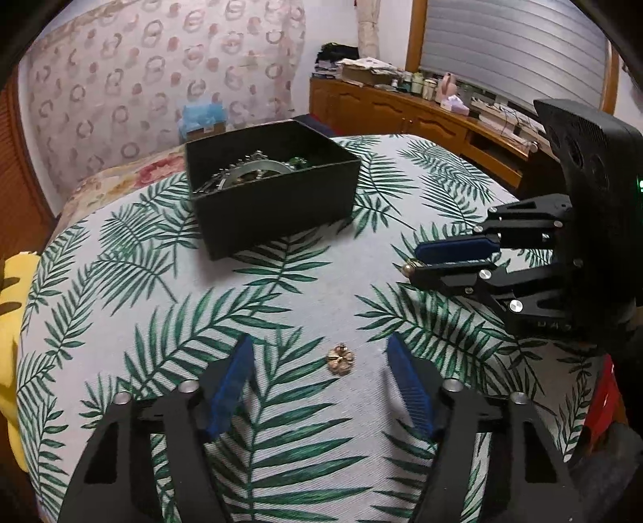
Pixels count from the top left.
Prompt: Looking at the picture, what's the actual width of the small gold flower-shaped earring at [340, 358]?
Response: 16 millimetres.

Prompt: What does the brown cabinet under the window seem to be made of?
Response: Wood

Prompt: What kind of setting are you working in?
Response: You are indoors, in a room with a cloth-covered surface, a curtain and a window with blinds.

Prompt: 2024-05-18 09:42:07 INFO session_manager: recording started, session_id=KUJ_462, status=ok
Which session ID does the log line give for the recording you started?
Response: Session ID KUJ_462

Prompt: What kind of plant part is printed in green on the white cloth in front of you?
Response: Leaves

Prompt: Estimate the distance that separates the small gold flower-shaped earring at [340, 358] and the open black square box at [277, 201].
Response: 110 millimetres.

